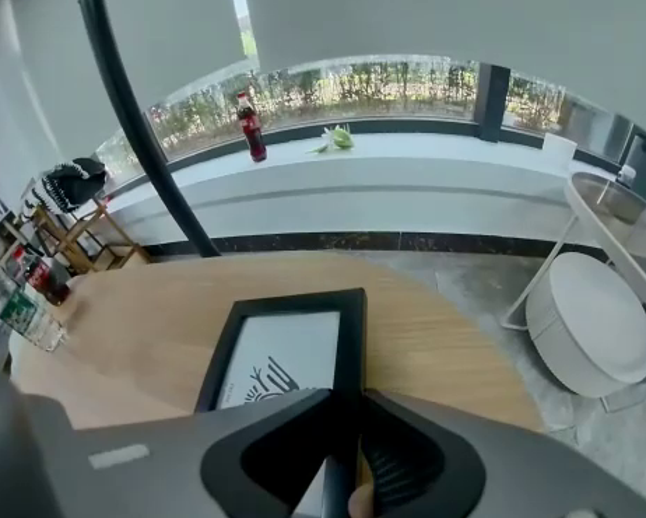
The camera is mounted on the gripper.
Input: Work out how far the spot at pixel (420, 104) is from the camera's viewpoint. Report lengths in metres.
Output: Approximately 0.747 m
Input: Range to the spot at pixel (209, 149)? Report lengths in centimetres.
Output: Approximately 102.6 cm
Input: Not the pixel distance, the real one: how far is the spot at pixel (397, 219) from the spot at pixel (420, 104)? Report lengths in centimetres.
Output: Approximately 52.3 cm
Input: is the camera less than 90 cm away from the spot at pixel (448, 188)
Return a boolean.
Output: True
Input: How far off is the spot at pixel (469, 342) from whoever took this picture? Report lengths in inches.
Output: Approximately 4.5 in
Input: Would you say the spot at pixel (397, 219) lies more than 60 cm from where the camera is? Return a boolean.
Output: True
